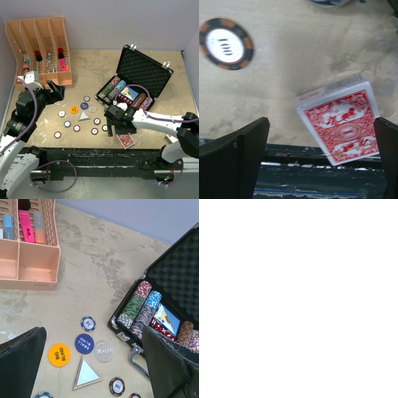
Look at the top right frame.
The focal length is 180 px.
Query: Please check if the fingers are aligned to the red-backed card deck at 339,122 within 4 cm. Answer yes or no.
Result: yes
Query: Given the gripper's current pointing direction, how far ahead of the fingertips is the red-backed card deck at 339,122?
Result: about 0.006 m
